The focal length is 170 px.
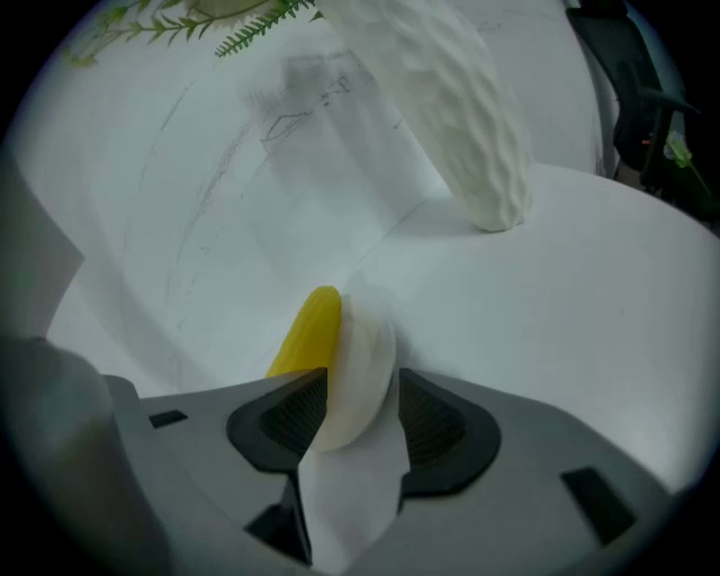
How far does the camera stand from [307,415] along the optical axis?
0.075 m

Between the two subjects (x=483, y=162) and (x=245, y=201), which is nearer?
(x=483, y=162)

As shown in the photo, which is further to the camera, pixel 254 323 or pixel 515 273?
pixel 254 323

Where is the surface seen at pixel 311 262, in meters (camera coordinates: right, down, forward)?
(-0.072, -0.033, 0.231)

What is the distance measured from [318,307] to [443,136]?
17.6 centimetres

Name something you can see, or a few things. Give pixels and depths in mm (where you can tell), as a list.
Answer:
- white plate (363, 349): 150 mm
- yellow corn (307, 332): 155 mm
- white vase (461, 114)
- table (586, 293)

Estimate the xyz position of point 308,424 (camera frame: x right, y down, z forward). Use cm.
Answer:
(-2.9, 7.5, 7.5)

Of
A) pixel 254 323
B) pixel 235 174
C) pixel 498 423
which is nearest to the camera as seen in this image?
pixel 498 423

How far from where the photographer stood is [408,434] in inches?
2.98

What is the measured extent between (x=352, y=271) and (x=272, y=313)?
14.8 centimetres

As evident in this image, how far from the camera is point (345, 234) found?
0.221 metres

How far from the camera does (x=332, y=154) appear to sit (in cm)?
16.5

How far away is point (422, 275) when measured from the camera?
0.510ft

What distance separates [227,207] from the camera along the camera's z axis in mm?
164

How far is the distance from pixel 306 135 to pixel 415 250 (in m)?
0.178

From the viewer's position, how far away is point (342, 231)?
0.714 ft

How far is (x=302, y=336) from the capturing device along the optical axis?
15.1 cm

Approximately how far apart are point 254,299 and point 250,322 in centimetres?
5.1
